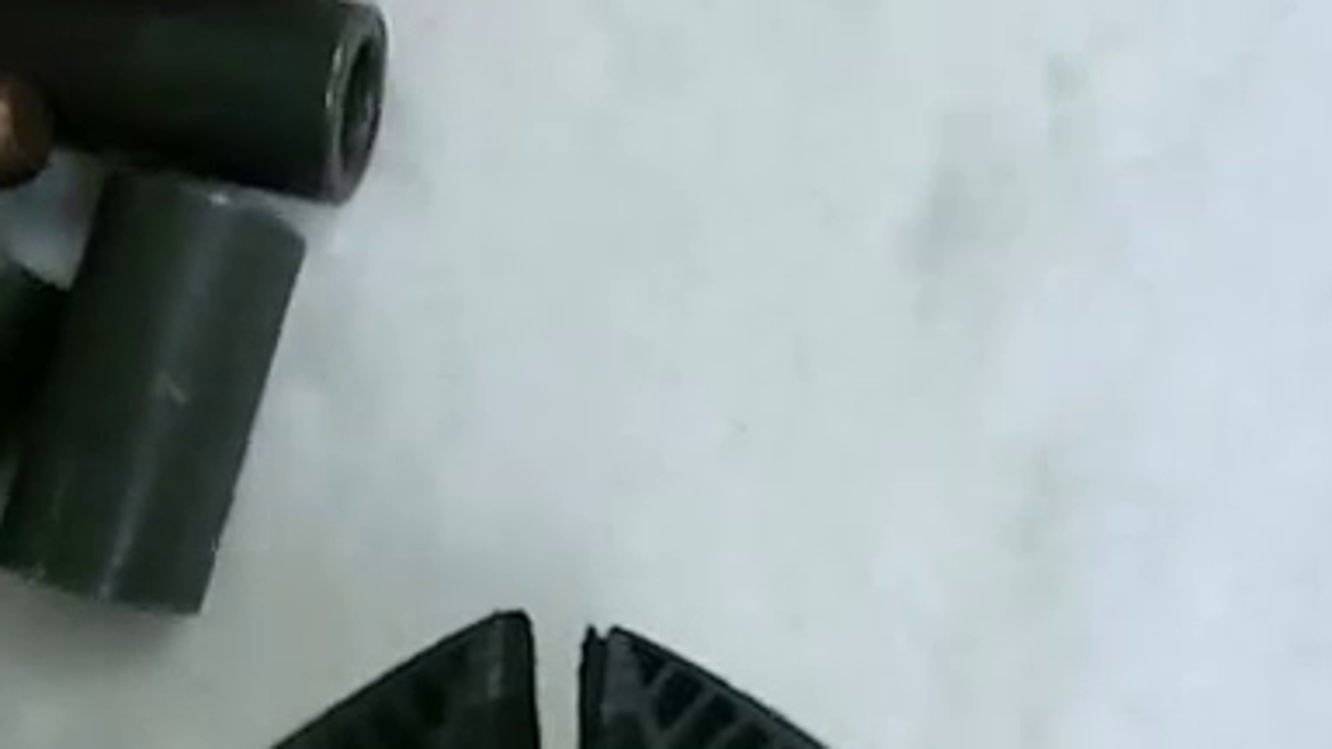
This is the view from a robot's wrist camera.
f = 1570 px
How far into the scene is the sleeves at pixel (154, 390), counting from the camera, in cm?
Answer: 12.8 centimetres
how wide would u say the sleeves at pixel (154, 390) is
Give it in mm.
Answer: 17 millimetres
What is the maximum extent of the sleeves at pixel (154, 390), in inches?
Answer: 1.4 inches
